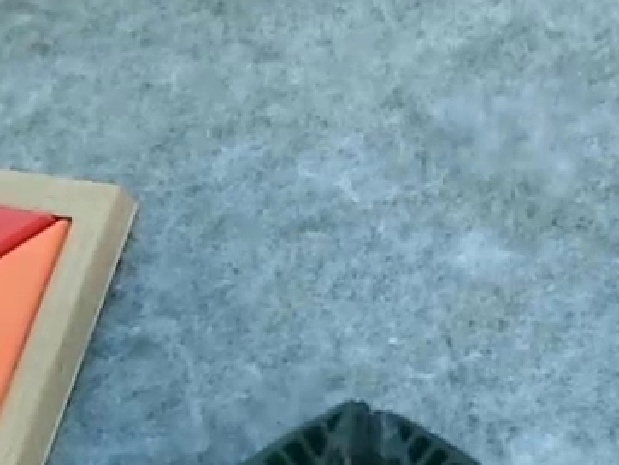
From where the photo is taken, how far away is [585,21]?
0.581 feet

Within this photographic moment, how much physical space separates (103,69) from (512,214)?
119 millimetres

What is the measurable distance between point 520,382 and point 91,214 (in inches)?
4.15

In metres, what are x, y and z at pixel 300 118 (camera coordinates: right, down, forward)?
(-0.002, -0.028, 0.192)

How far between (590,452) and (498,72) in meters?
0.09

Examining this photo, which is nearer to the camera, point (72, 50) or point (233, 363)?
point (233, 363)

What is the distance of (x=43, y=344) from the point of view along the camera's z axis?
0.18 m

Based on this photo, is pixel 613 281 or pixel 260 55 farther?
pixel 260 55

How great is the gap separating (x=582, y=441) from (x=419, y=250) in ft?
0.17

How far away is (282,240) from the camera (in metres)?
0.18

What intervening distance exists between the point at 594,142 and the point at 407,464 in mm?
90

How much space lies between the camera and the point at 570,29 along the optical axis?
0.18 meters

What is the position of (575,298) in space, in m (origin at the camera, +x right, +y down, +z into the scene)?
(0.054, 0.013, 0.152)

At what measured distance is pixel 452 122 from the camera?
178mm

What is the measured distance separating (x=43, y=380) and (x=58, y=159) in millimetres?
62

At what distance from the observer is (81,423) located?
178mm

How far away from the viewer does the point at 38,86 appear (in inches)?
8.82

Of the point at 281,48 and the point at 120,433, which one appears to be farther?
the point at 281,48

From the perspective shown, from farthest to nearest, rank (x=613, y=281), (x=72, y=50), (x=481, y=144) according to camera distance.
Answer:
1. (x=72, y=50)
2. (x=481, y=144)
3. (x=613, y=281)

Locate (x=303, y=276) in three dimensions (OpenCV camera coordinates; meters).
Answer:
(-0.001, 0.010, 0.174)

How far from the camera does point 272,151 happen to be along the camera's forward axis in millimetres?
191

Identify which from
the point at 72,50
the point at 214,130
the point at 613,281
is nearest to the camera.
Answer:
the point at 613,281

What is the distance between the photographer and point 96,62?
0.22m
